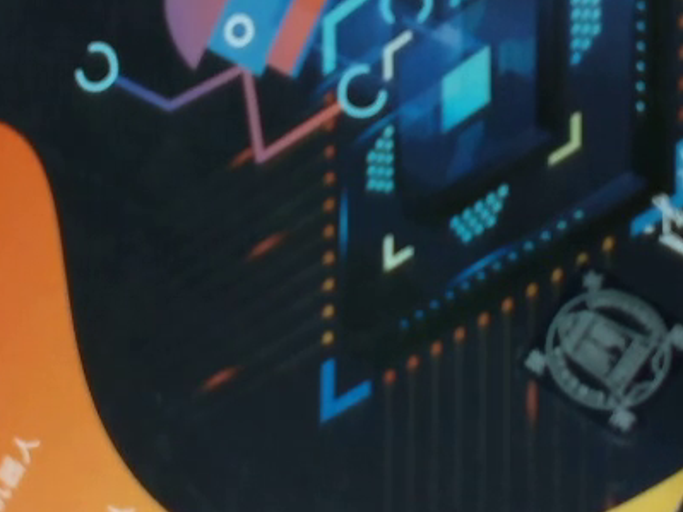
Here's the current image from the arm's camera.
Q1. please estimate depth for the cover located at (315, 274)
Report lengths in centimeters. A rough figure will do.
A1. About 15 cm

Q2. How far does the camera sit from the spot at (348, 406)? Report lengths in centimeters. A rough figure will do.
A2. About 15 cm

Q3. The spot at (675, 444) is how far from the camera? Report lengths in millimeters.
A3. About 140 mm

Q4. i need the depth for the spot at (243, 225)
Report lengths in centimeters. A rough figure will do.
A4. About 16 cm

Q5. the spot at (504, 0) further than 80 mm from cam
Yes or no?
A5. Yes

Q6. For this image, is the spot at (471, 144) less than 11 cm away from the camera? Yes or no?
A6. No

